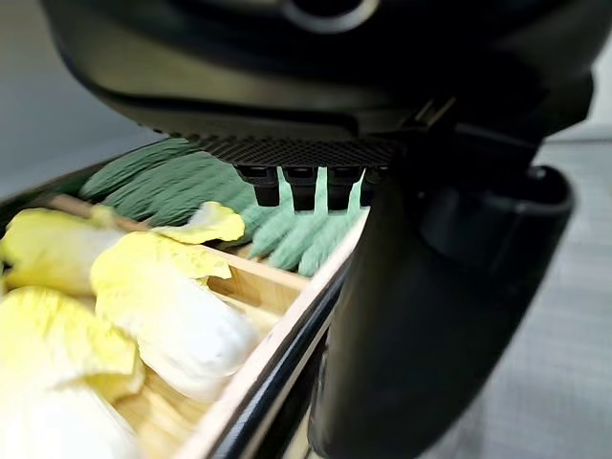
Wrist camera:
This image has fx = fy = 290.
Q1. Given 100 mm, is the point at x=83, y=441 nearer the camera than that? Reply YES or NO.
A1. NO

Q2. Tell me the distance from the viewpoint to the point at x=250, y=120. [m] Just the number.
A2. 0.055

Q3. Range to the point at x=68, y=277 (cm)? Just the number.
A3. 32.1

